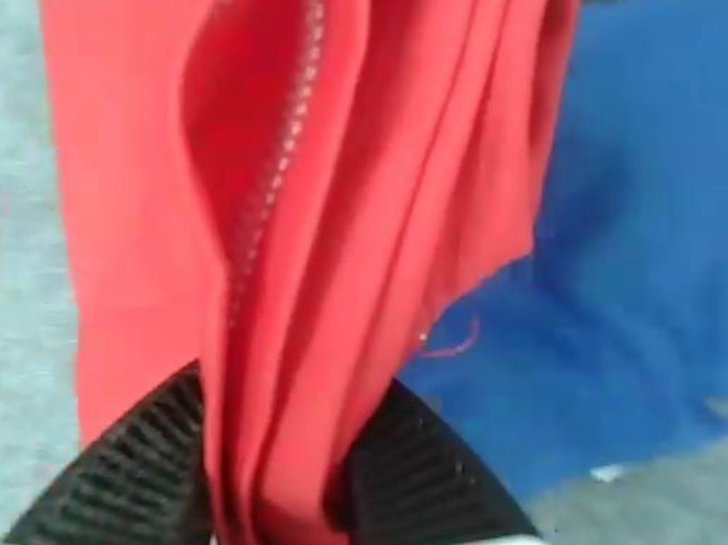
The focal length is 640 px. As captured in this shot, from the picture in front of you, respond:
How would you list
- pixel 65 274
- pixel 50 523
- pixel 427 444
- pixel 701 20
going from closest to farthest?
1. pixel 50 523
2. pixel 427 444
3. pixel 701 20
4. pixel 65 274

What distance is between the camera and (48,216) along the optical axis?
0.709 ft

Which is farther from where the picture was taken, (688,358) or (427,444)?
(688,358)

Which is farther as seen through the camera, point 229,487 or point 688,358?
point 688,358

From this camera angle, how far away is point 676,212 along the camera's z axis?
19.9 centimetres

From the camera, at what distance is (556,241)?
20.3 cm

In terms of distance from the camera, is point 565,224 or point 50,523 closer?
point 50,523

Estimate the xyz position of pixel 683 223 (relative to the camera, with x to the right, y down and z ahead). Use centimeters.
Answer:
(9.4, -1.5, 19.9)

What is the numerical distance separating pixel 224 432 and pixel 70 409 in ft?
0.50

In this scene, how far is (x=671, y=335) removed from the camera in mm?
206

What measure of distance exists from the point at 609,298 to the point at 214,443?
5.72 inches

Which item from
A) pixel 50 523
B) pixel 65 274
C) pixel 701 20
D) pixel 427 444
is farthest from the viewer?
pixel 65 274

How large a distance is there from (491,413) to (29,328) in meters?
0.16

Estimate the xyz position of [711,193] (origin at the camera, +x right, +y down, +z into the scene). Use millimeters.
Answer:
(101, -23, 197)

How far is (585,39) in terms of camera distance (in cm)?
18.9

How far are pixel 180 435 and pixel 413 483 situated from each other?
3.6cm

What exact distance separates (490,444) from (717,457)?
105 millimetres

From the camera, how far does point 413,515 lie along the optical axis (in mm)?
89

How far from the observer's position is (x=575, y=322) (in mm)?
207

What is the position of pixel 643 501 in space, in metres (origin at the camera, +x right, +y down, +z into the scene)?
(0.105, 0.087, 0.253)

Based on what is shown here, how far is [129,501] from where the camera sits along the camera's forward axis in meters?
0.09

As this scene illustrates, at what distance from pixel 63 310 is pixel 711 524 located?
255 mm

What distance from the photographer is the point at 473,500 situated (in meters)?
0.09
